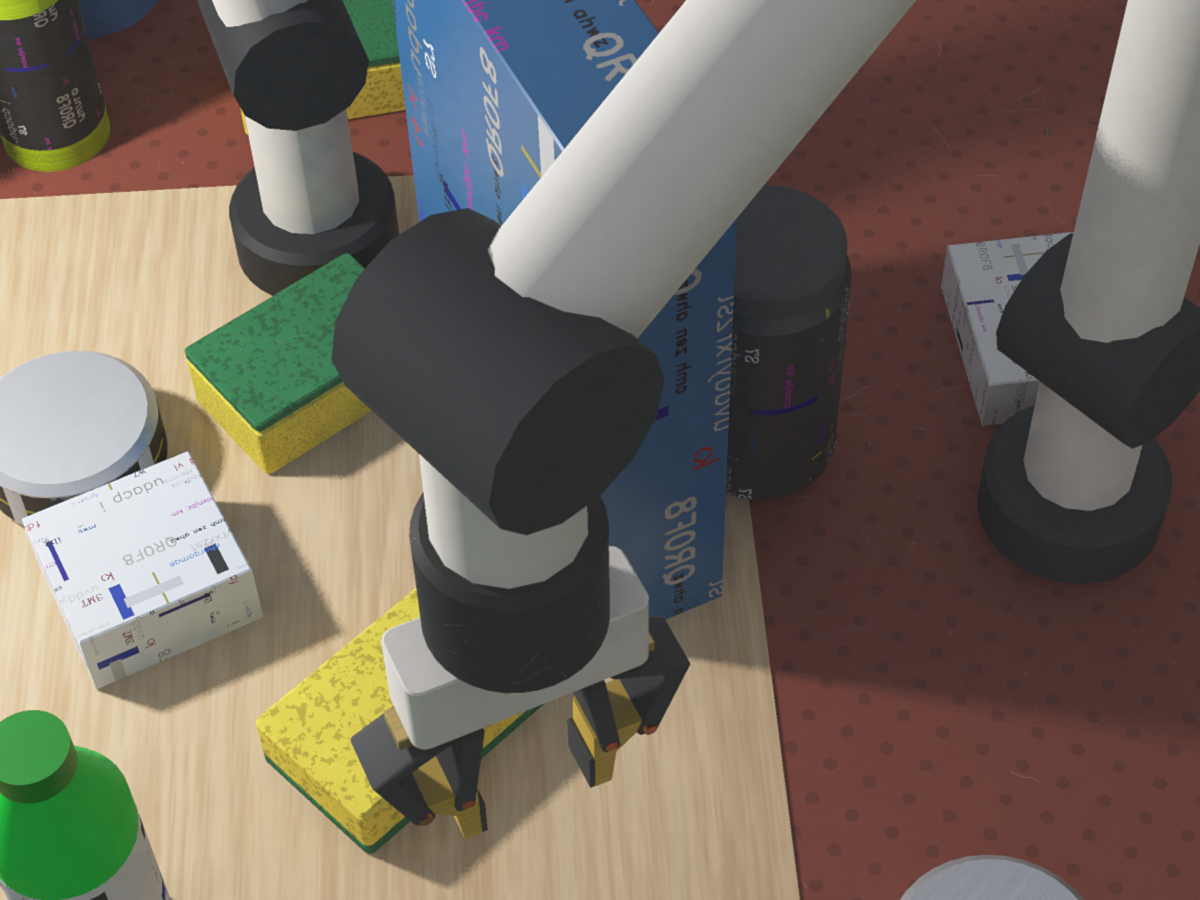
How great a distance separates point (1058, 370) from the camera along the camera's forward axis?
0.919 m

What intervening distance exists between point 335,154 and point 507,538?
459 mm

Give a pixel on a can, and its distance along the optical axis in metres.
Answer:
(73, 429), 1.024 metres

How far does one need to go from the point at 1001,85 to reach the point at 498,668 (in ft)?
2.041

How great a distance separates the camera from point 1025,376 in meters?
1.039

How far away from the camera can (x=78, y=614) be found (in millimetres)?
959

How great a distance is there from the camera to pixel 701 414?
0.893m

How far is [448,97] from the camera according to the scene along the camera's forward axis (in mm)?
899

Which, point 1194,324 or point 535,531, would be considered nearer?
point 535,531

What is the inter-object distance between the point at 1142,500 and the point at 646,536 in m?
0.222

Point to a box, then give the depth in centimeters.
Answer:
(143, 569), 97.3 centimeters

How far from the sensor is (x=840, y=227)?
949 millimetres

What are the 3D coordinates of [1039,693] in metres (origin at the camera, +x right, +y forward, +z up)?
(0.187, 0.971, -0.104)

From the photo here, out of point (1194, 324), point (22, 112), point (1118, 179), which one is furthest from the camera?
point (22, 112)

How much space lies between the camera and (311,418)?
104.2cm

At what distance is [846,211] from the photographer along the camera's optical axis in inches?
45.18

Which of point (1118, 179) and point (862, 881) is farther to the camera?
point (862, 881)

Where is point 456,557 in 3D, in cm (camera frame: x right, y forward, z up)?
(-4.2, 66.4, -3.1)

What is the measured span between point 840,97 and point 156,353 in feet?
1.250
